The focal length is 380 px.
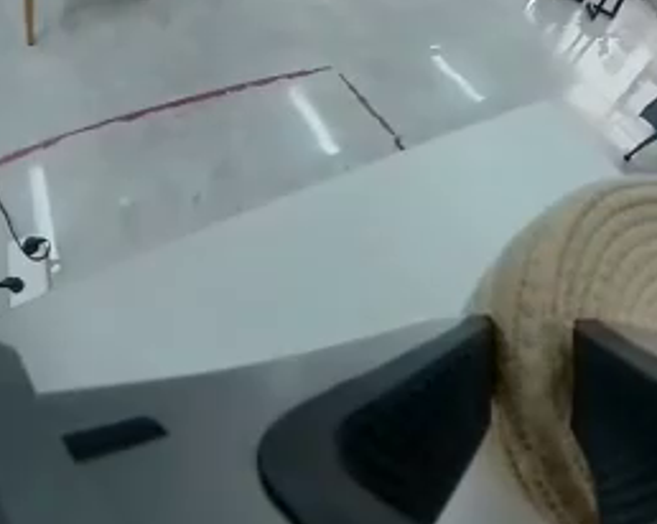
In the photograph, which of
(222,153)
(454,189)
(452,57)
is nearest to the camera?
(454,189)

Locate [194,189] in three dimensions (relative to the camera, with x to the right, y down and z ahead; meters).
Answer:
(-0.373, -0.180, 1.151)

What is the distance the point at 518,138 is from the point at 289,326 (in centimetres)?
22.4

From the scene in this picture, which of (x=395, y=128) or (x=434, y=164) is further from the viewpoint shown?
(x=395, y=128)

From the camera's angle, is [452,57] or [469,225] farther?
[452,57]

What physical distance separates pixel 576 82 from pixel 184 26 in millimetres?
1933

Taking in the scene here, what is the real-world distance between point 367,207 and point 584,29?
290.0cm

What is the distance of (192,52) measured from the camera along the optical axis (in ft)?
4.541

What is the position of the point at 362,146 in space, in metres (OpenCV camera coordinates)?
(0.095, -0.368, 1.258)

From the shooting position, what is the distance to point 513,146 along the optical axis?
0.903ft

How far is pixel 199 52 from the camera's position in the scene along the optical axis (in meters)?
1.391

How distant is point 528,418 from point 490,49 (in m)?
2.024

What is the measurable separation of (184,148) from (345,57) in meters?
0.708

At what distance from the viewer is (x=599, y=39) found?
193.3 cm

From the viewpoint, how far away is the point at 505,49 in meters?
1.666

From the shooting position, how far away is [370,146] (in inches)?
49.70

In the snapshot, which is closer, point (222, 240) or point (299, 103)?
point (222, 240)

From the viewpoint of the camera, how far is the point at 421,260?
227 mm

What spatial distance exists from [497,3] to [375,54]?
1173 millimetres

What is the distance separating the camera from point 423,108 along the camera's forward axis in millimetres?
1381

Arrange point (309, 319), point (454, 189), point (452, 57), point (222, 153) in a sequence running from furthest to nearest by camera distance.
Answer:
point (452, 57) → point (222, 153) → point (454, 189) → point (309, 319)

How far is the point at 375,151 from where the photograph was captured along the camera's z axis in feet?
4.113

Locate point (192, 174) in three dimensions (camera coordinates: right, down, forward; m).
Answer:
(-0.392, -0.225, 1.171)
